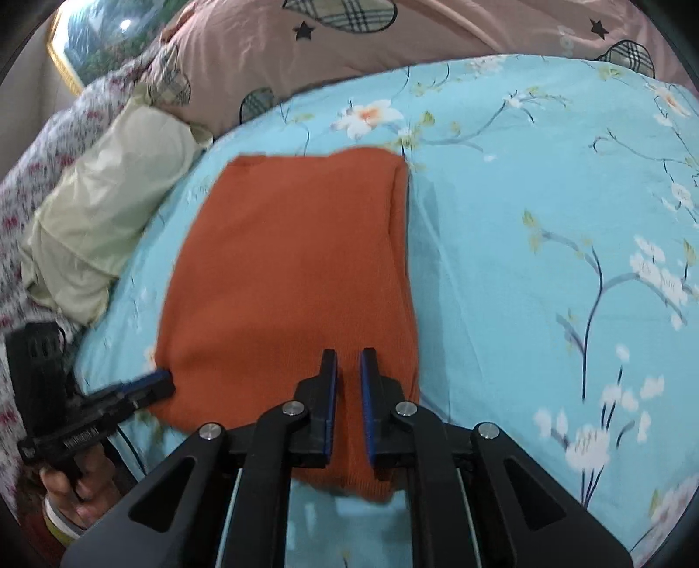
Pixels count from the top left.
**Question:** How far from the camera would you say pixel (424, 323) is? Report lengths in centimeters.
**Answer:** ~14.5 cm

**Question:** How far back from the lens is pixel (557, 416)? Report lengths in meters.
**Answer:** ~0.080 m

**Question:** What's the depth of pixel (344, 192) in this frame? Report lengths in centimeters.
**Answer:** ~20.0 cm

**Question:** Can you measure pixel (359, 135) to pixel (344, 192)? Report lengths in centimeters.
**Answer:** ~17.1 cm

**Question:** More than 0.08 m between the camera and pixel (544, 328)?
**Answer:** yes

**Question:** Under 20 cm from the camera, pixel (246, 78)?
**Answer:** no

